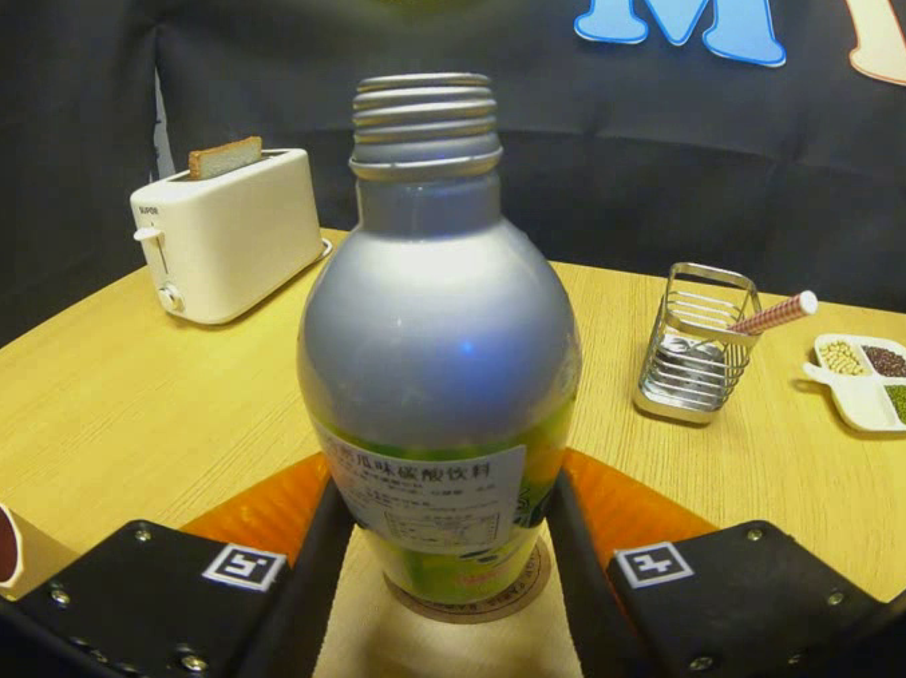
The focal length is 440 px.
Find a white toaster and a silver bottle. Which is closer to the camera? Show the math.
White toaster: at (226, 226), depth ≈ 39.4 cm
Silver bottle: at (440, 344), depth ≈ 7.2 cm
Compare the depths: 7.2 < 39.4
Closer: silver bottle
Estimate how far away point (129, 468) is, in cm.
22.9
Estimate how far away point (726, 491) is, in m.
0.202
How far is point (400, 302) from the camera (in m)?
0.074
